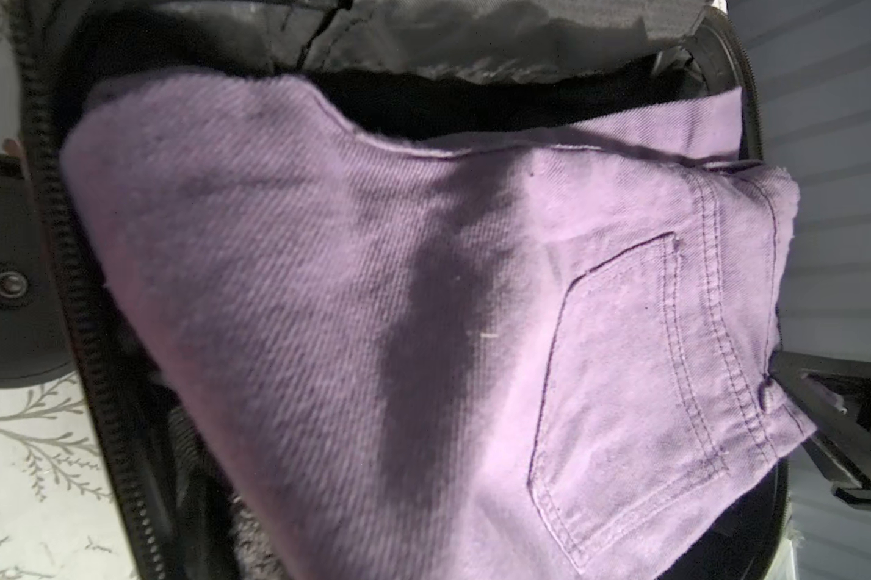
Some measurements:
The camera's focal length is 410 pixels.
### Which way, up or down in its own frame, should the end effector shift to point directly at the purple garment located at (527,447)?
down

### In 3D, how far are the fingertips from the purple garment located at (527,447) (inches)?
3.6

